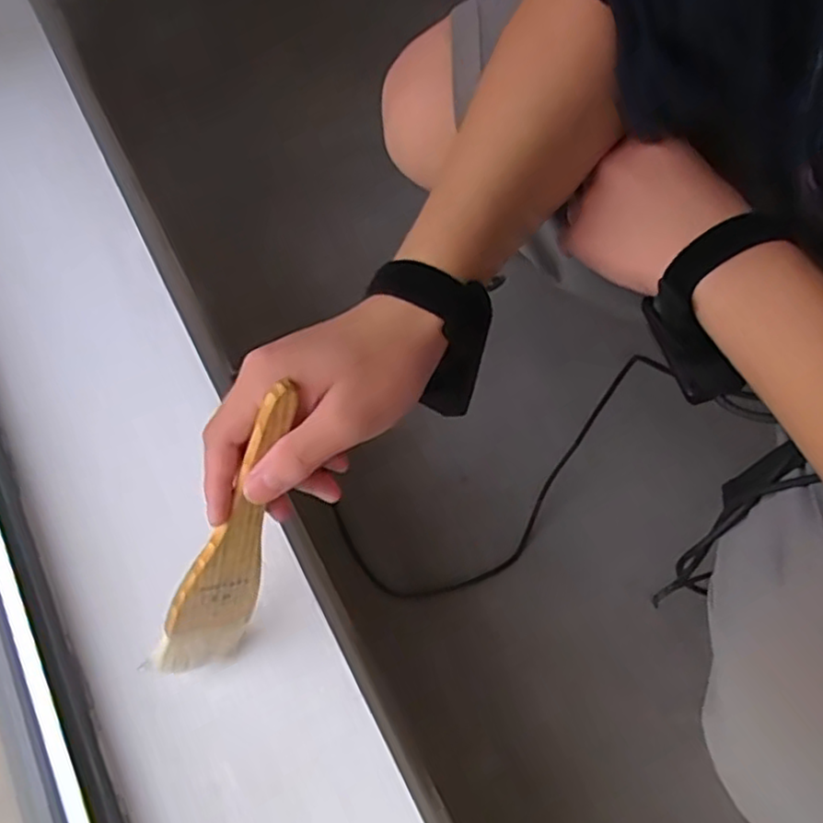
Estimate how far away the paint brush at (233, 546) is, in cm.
34.9
